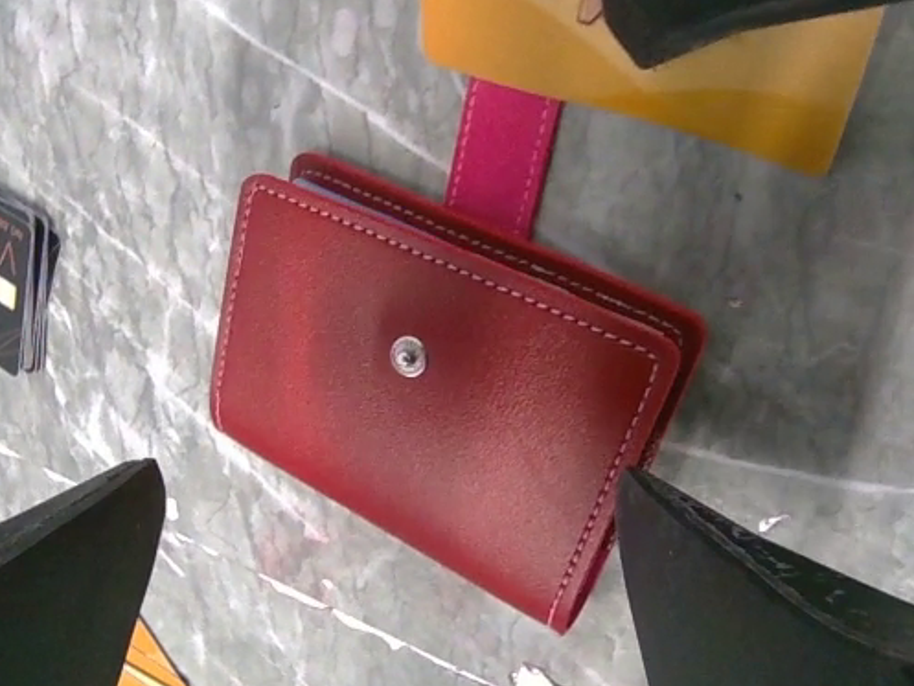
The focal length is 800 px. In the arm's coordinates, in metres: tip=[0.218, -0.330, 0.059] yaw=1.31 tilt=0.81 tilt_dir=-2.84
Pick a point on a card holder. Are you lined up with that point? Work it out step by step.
Card holder: at (451, 374)
Where the gripper would land if it went straight down: (453, 443)
Error right in the image ≈ 0.000 m
Error up in the image ≈ 0.016 m
Image right, in the arm's axes = (cos(yaw), sin(yaw)) = (cos(1.31), sin(1.31)) = (0.258, 0.966)
Image up, in the arm's axes = (-sin(yaw), cos(yaw)) = (-0.966, 0.258)
Move = error right × image right + error up × image up = 0.000 × (0.258, 0.966) + 0.016 × (-0.966, 0.258) = (-0.015, 0.004) m
New position = tip + move = (0.218, -0.330) + (-0.015, 0.004) = (0.203, -0.326) m
Distance to move = √((-0.015)² + 0.004²) = 0.016 m
Lined up (within 0.02 m)? 0.016 < 0.02, so yes
